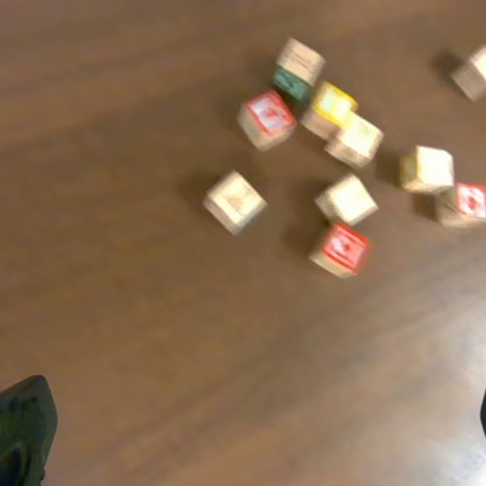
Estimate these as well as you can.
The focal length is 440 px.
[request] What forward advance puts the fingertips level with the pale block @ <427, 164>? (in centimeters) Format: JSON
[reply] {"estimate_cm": 30.1}
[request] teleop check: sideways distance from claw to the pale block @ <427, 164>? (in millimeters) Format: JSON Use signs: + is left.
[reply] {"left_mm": -135}
